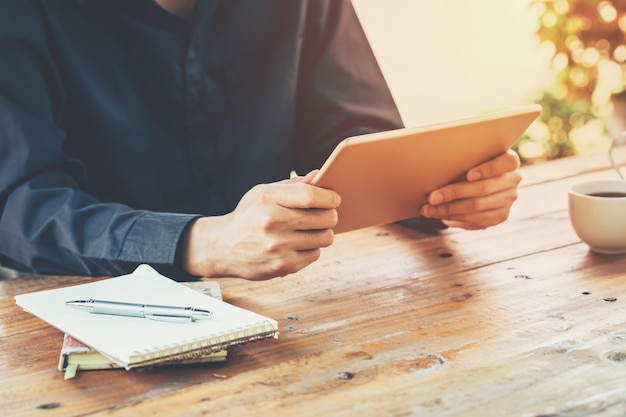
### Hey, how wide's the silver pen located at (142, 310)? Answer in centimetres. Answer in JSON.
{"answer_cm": 1.1}

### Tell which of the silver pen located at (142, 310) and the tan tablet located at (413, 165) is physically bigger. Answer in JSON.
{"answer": "tan tablet"}

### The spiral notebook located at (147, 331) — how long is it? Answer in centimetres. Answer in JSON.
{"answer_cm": 22.6}

